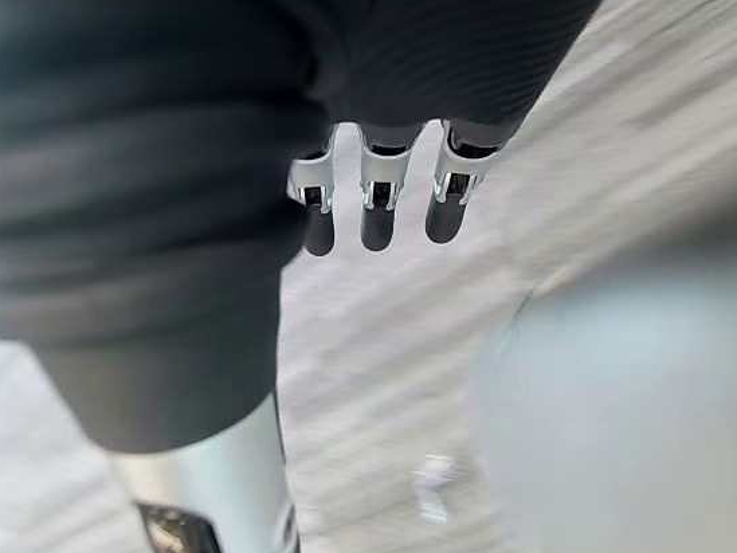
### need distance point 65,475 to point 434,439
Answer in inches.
About 39.0 inches.

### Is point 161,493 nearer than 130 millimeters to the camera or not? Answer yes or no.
Yes.

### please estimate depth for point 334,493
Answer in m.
About 0.657 meters.

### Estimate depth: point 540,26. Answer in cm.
About 6.7 centimeters.

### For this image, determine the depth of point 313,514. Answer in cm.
About 66.7 centimeters.

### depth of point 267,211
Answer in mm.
About 52 millimeters.

